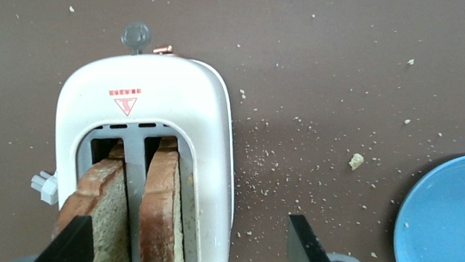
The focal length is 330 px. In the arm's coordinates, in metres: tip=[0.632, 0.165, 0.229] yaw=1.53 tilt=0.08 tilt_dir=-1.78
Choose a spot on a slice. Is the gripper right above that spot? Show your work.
Slice: pixel (99, 196)
Where the gripper would land: (207, 173)
Gap right in the image ≈ -0.064 m
Gap up in the image ≈ -0.003 m
Image right, in the arm's axes = (cos(yaw), sin(yaw)) = (cos(1.53), sin(1.53)) = (0.041, 0.999)
Image up, in the arm's axes = (-sin(yaw), cos(yaw)) = (-0.999, 0.041)
Move = gap right × image right + gap up × image up = -0.064 × (0.041, 0.999) + (-0.003) × (-0.999, 0.041) = (0.000, -0.064) m
Goal = tip + move = (0.632, 0.165) + (0.000, -0.064) = (0.632, 0.101) m
Distance to move = √(0.000² + (-0.064)²) = 0.064 m
Lined up (within 0.02 m)? 0.064 ≥ 0.02, so no
